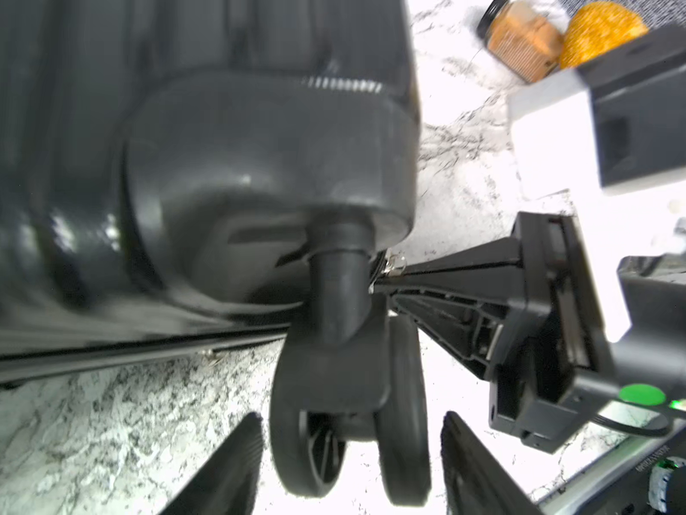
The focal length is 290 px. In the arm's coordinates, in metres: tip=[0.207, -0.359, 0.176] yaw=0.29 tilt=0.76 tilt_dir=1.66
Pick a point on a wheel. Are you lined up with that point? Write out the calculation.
Wheel: pixel (307, 447)
Spot straight below the gripper: (345, 424)
Offset right in the image ≈ -0.014 m
Offset up in the image ≈ 0.000 m
Image right, in the arm's axes = (cos(yaw), sin(yaw)) = (cos(0.29), sin(0.29)) = (0.958, 0.286)
Image up, in the arm's axes = (-sin(yaw), cos(yaw)) = (-0.286, 0.958)
Move = offset right × image right + offset up × image up = -0.014 × (0.958, 0.286) + 0.000 × (-0.286, 0.958) = (-0.013, -0.004) m
Target = tip + move = (0.207, -0.359) + (-0.013, -0.004) = (0.194, -0.363) m
Distance to move = √((-0.013)² + (-0.004)²) = 0.014 m
Lined up (within 0.02 m)? 0.014 < 0.02, so yes
